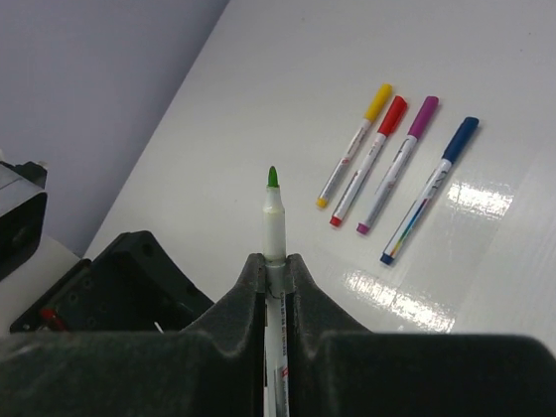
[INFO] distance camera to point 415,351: 1.3 inches.
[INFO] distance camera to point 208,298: 8.2 inches.
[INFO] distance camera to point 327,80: 18.4 inches.
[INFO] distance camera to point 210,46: 27.3 inches.
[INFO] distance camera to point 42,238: 6.4 inches.
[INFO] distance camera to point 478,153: 12.5 inches.
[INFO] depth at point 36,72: 23.3 inches.
